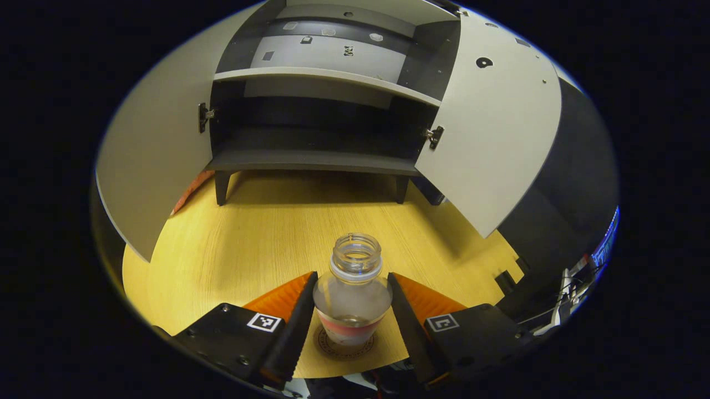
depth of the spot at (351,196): 17.7 inches
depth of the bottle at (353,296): 3.9 inches
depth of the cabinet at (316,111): 19.4 inches
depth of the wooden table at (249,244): 10.6 inches
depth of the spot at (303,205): 15.1 inches
